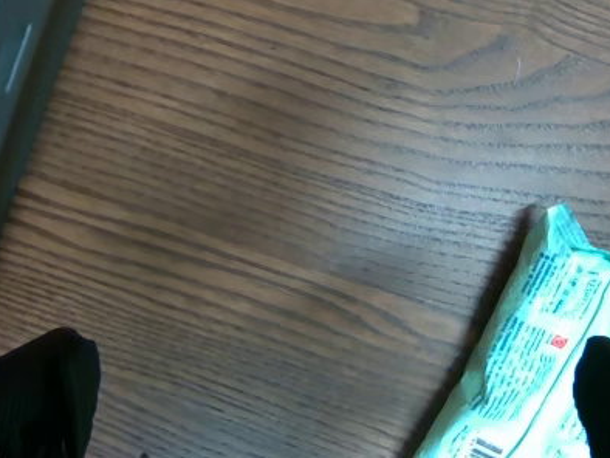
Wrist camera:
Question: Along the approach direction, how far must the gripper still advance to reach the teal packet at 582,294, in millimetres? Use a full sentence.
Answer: The approach-axis offset between the TCP and the teal packet at 582,294 is 74 millimetres.

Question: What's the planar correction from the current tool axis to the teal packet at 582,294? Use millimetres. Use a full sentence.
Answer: To center the teal packet at 582,294 on the tool axis, the gripper moves 92 millimetres to the right and 45 millimetres down.

